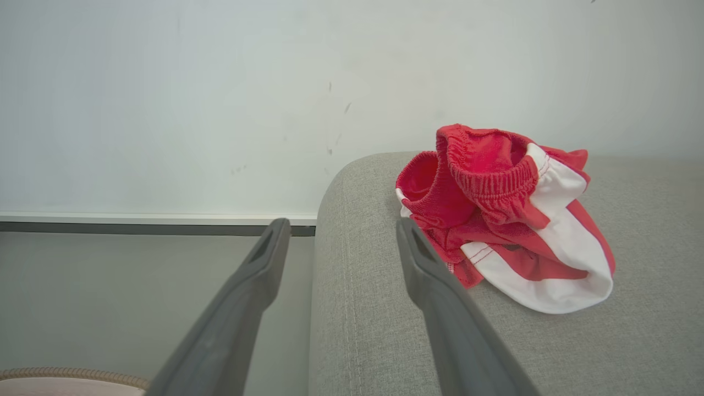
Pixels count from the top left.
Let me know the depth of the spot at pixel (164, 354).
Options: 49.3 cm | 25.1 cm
49.3 cm
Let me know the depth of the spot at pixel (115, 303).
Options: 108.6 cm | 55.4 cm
55.4 cm
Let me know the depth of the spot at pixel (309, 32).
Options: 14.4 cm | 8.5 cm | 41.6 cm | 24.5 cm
41.6 cm
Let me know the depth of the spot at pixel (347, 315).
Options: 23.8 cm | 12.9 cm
23.8 cm
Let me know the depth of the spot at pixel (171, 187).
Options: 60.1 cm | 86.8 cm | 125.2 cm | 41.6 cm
60.1 cm
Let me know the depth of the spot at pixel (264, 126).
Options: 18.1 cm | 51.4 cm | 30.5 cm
51.4 cm
